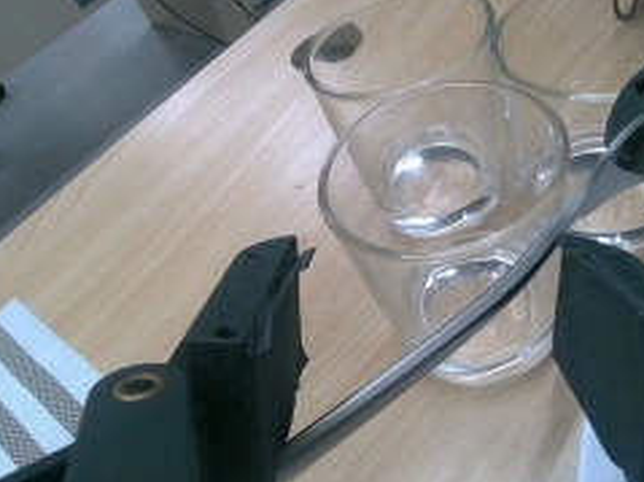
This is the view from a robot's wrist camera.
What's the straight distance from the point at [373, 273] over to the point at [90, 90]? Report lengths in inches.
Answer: I'd say 74 inches.
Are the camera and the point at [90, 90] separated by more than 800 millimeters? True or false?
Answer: true
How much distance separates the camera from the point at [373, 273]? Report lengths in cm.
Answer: Depth: 17 centimeters.
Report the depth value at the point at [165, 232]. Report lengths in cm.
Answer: It's 33 centimeters away.
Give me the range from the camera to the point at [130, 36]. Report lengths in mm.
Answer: Looks like 2011 millimeters.
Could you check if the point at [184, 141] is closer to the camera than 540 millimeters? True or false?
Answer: true
